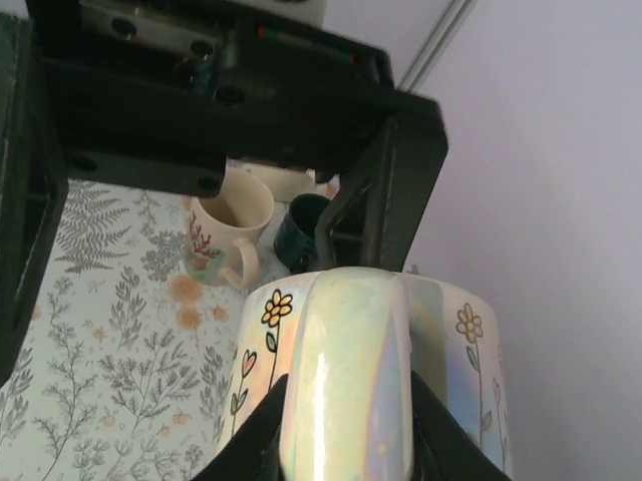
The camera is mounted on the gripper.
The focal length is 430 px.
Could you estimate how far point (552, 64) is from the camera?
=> Maybe 542 mm.
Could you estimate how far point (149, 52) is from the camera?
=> Maybe 125 mm.
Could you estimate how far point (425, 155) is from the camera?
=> Maybe 127 mm.
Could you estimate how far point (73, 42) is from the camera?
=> Maybe 120 mm.
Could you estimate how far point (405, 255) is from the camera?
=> Maybe 125 mm.
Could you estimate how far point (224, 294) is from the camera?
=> Maybe 575 mm.
